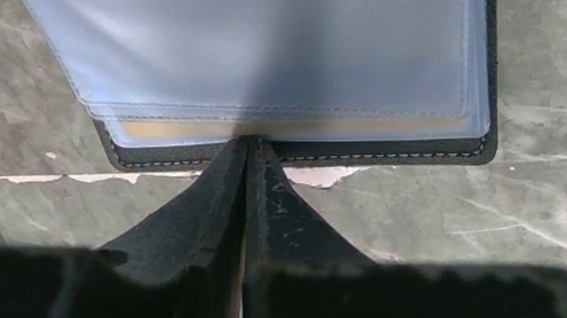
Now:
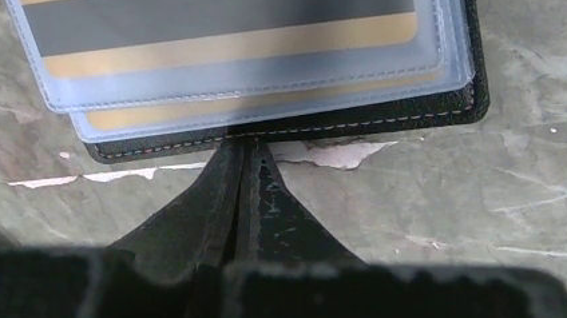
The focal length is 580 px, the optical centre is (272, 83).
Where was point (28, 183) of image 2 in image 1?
[12, 178]
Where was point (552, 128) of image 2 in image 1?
[511, 167]
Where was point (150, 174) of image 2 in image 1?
[134, 179]
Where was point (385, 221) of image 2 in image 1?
[353, 235]
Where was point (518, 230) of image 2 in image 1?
[472, 251]
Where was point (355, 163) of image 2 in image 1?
[329, 183]
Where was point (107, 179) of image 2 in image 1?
[91, 180]
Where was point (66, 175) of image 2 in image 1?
[50, 174]
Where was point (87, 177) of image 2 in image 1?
[72, 176]
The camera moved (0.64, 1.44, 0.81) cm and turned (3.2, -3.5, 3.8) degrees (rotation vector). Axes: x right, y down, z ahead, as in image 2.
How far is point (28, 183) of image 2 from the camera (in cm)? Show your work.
In image 1: (12, 178)
Lens distortion: small
With the camera's turn undone = (12, 178) rotated by (-3.2, 3.5, -3.8) degrees = (59, 225)
Shift in y = 225 - 183 = 42 px
Pixels from centre = 225 - 83 = 142 px
Depth = (focal length × move down - pixels from centre × move ahead) / shift = (580 × 1.44 - 142 × 0.81) / 42 = (835.2 - 115.02) / 42 = 720.18 / 42 = 17.1 cm
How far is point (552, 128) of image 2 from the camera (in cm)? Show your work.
In image 1: (511, 167)
Lens distortion: small
With the camera's turn undone = (511, 167) rotated by (-3.2, 3.5, -3.8) degrees = (562, 185)
Shift in y = 185 - 128 = 57 px
Pixels from centre = 185 - 83 = 102 px
Depth = (focal length × move down - pixels from centre × move ahead) / shift = (580 × 1.44 - 102 × 0.81) / 57 = (835.2 - 82.62) / 57 = 752.58 / 57 = 13.2 cm
